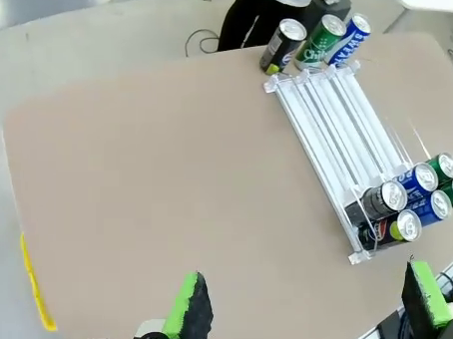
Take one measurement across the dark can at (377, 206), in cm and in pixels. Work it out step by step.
True size ≈ 5.4 cm
Opposite edges: (370, 187), (382, 218)
Size in pixels = √((382 - 370)² + (218 - 187)²) = 33 px
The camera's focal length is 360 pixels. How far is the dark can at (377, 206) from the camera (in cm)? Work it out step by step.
Distance = focal length × true size / size in pixels = 360 × 5.4 / 33 = 58.9 cm
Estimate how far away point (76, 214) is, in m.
0.474
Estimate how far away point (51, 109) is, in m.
0.506
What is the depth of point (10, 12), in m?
1.391
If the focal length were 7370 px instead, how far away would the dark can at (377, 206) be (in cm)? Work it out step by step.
Distance = focal length × true size / size in pixels = 7370 × 5.4 / 33 = 1206.0 cm
